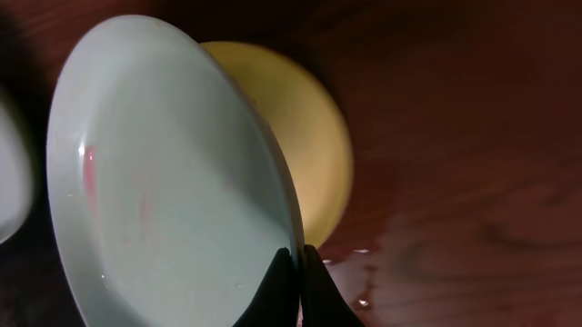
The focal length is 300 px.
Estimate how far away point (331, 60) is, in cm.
22.4
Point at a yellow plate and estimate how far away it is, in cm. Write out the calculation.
Location: (313, 155)
Edge pixels: (252, 44), (342, 213)
Size in the image = sqrt((342 - 252)^2 + (213 - 44)^2) = 191 px
Physical size: about 14.2 cm
Depth = focal length * physical size / size in the image = 300 * 14.2 / 191 = 22.3 cm
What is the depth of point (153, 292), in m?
0.150
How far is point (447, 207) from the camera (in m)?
0.240
